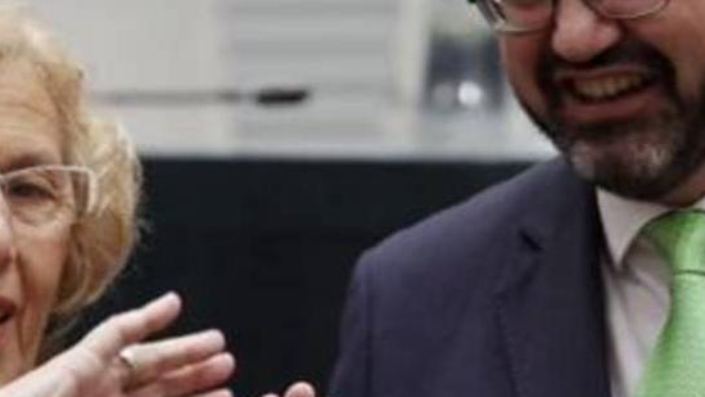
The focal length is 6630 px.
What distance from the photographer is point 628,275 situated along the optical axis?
5878 millimetres

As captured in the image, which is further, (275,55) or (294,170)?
(275,55)

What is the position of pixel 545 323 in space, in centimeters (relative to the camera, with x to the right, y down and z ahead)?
(17, 11, 584)

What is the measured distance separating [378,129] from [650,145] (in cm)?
404

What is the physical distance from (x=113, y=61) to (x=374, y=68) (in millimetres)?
3656

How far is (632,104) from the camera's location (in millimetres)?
5588

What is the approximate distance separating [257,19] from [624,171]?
7664 mm

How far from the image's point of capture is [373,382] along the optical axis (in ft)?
19.6

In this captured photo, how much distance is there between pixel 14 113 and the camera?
609 cm

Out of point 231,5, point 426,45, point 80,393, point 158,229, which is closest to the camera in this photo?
point 80,393

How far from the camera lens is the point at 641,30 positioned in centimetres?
553

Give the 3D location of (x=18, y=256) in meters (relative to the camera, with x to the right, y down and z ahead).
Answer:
(-0.30, 0.05, 6.00)

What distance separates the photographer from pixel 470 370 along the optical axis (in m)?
5.90

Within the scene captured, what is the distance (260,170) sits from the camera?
25.7ft

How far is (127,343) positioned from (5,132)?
68 centimetres

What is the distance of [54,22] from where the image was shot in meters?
9.51

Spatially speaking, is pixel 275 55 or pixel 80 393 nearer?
pixel 80 393

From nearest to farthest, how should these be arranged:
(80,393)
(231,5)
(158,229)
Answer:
(80,393) < (158,229) < (231,5)

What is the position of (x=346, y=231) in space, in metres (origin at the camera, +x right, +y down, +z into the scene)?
(-0.01, 0.04, 7.84)

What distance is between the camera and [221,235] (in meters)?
7.81

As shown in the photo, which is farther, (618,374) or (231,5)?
(231,5)

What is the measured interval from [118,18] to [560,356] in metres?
3.82

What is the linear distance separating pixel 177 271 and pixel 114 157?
5.04 ft
